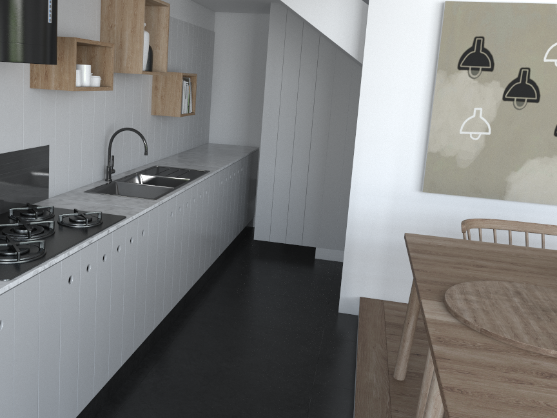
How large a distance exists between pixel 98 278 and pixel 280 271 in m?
2.57

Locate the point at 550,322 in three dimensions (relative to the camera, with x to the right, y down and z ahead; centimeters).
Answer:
(85, 35, 189)

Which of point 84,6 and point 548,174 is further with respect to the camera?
point 548,174

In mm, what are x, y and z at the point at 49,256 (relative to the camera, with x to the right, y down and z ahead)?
(-865, 181, 2107)

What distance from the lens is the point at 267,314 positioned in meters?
4.03

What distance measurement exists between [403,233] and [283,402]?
1.55 metres

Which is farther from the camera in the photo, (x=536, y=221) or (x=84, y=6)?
(x=536, y=221)

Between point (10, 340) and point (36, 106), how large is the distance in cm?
139

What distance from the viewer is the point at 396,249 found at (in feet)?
13.2

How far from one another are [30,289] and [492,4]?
312cm

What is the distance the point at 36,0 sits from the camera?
2.03m

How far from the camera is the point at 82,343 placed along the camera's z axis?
7.97 feet

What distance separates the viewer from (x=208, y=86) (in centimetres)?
595

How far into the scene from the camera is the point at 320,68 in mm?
5026

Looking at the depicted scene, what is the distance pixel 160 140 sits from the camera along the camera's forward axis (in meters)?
4.69

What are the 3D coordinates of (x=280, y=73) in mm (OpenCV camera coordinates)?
(18, -1216, 5087)

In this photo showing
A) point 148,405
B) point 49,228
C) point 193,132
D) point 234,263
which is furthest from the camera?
point 193,132

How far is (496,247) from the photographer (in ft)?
9.23

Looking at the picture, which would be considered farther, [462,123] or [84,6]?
[462,123]

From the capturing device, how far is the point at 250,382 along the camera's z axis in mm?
3121

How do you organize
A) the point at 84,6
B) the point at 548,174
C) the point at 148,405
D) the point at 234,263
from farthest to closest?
the point at 234,263 → the point at 548,174 → the point at 84,6 → the point at 148,405

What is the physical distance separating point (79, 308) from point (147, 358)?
3.28ft

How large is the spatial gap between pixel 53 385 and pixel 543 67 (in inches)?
128
